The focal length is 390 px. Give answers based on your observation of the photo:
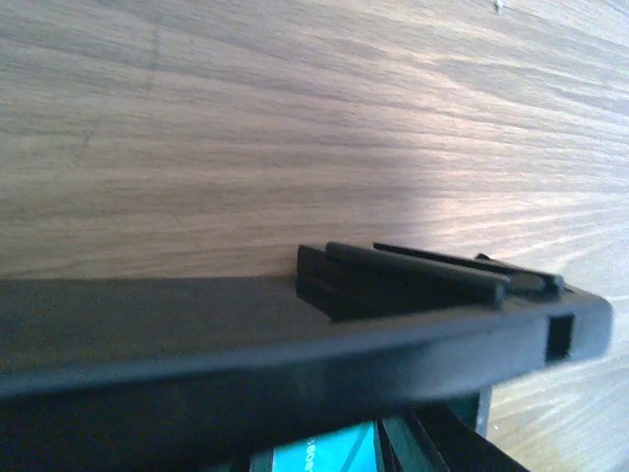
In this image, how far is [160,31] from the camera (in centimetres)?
9.5

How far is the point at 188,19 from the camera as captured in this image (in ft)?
0.32

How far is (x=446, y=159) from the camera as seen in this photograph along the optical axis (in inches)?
5.79

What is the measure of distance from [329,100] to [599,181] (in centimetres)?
16.9

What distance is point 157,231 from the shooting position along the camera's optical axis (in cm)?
10.1

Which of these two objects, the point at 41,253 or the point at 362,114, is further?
the point at 362,114

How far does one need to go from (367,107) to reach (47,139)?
9.0 centimetres

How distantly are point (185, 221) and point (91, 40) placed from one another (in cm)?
4.7

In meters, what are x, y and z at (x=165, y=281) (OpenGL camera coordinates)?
(-0.037, -0.010, -0.097)

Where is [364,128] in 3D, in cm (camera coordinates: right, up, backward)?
(1.7, 3.7, -12.7)

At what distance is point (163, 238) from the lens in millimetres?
102

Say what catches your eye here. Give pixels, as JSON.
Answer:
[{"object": "black tray wall", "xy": [296, 335]}]

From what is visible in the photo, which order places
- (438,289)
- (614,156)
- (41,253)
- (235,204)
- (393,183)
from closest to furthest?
(438,289) < (41,253) < (235,204) < (393,183) < (614,156)

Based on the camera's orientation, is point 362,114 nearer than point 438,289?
No

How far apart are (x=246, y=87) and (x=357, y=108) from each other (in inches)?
1.48

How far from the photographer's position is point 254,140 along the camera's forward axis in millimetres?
110

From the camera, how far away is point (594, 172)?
0.20 meters

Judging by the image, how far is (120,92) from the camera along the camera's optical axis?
0.09 meters
